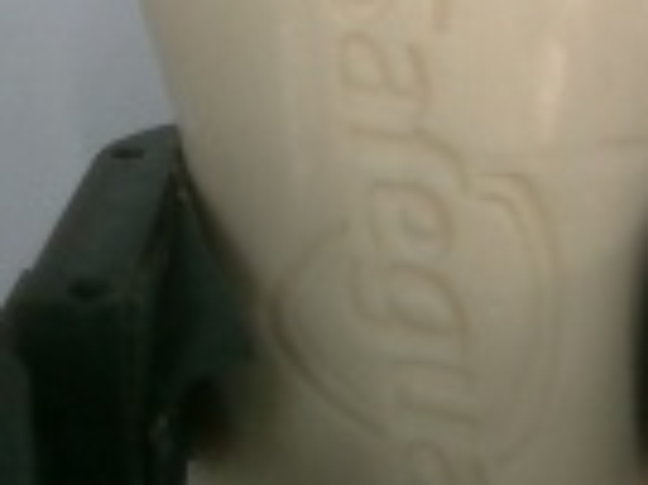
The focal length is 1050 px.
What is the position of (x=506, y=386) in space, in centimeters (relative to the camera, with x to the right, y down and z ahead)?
(1.4, 1.1, 8.3)

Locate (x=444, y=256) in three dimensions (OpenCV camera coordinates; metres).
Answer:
(0.009, 0.001, 0.081)

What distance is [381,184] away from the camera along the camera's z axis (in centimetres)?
7.9

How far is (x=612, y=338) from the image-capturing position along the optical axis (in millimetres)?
87

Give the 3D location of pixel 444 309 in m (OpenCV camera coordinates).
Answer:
(0.009, 0.005, 0.082)

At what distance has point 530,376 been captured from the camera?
8.3 cm

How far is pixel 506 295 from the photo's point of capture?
0.082m

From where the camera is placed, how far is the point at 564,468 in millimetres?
85

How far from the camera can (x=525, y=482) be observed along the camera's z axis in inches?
3.32

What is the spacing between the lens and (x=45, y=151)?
0.146 metres

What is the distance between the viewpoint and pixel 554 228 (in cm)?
8.1

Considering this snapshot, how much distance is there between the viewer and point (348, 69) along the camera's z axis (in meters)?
0.077

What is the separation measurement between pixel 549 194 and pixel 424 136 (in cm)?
1.1
